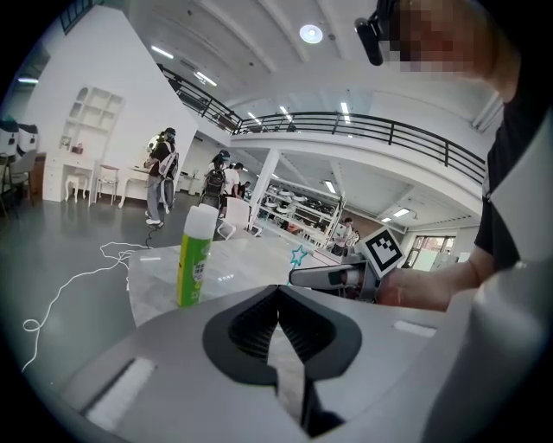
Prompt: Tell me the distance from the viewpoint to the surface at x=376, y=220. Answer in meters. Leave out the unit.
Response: 5.184

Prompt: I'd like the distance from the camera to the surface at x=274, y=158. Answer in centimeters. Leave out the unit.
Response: 329.7

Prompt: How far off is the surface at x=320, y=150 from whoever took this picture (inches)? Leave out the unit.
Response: 101.2

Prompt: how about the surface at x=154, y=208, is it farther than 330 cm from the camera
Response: no

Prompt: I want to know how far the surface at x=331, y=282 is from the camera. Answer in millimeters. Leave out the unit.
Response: 191

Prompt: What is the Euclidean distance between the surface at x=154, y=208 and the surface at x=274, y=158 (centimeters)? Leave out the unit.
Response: 292.7

